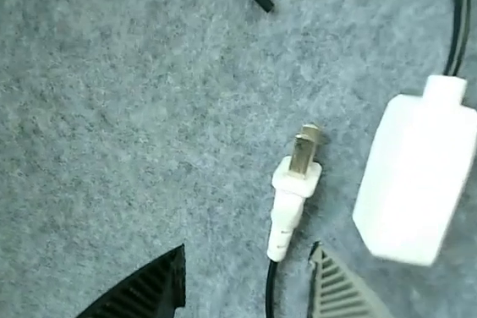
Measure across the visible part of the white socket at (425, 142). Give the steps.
Actual size: about 5.6 cm
Edges: (387, 258), (447, 76)
Apparent size = sqrt((447 - 387)^2 + (258 - 76)^2) = 192 px
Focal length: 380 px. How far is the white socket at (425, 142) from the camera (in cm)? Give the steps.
Depth = focal length * actual size / apparent size = 380 * 5.6 / 192 = 11.1 cm
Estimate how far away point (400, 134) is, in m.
0.114
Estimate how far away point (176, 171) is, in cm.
15.8
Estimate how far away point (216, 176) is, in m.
0.155
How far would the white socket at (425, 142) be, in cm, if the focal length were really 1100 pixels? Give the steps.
Depth = focal length * actual size / apparent size = 1100 * 5.6 / 192 = 32.1 cm
